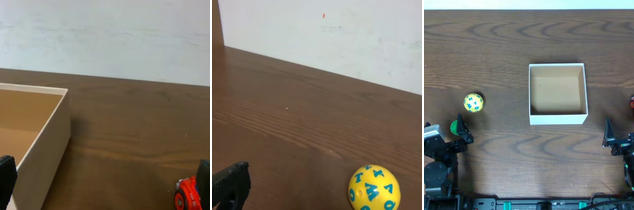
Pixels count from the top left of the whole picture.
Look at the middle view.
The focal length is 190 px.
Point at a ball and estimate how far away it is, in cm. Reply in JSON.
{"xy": [374, 188], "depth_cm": 21.3}
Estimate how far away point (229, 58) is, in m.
0.585
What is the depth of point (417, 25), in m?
0.501
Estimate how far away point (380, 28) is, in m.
0.524
